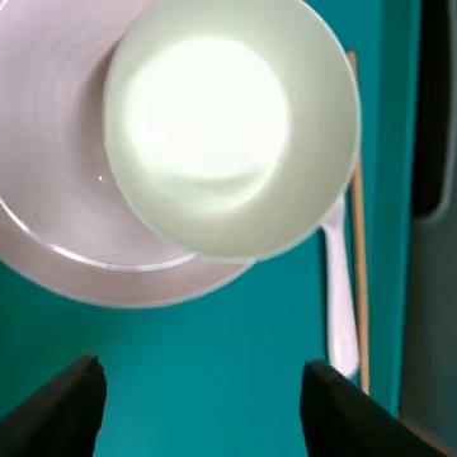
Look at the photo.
Quick sanity check: is the white bowl at <230, 127> closer than 39 centimetres to the end effector tips?
(a) Yes
(b) No
(a) Yes
Hey, is the pale pink plate at <13, 178> within 20 centimetres of your fingertips right now?
(a) No
(b) Yes
(b) Yes
